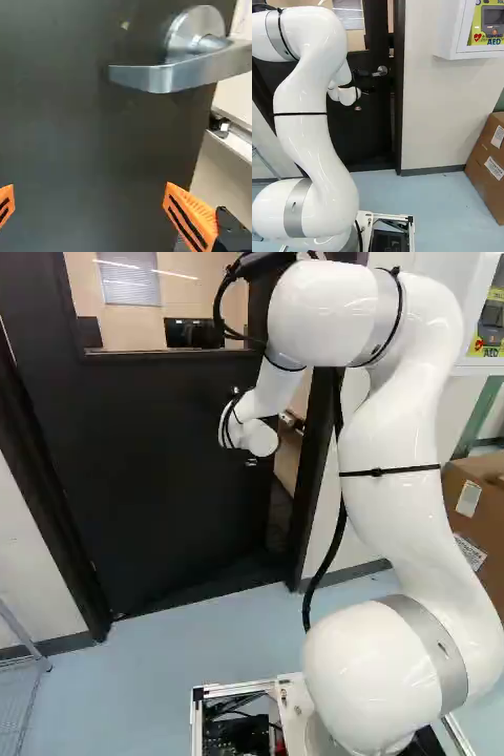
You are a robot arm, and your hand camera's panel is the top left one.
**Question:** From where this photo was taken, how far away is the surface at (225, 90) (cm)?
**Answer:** About 80.6 cm from the camera.

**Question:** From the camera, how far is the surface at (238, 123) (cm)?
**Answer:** That's 74.5 cm.

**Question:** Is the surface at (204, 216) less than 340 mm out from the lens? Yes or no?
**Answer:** yes

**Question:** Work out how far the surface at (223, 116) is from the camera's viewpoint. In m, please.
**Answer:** 0.789 m.

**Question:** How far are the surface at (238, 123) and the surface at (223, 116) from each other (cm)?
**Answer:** 5.8 cm or so.

